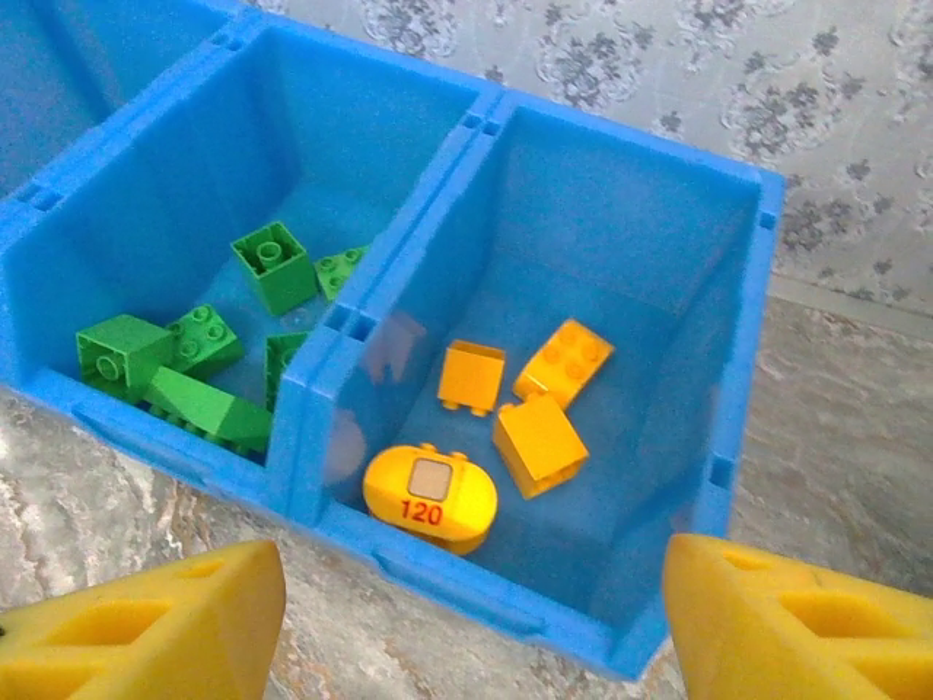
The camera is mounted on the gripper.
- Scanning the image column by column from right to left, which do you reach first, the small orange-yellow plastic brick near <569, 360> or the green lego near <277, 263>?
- The small orange-yellow plastic brick.
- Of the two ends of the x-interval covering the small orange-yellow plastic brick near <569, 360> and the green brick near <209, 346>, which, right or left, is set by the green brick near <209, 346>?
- Left.
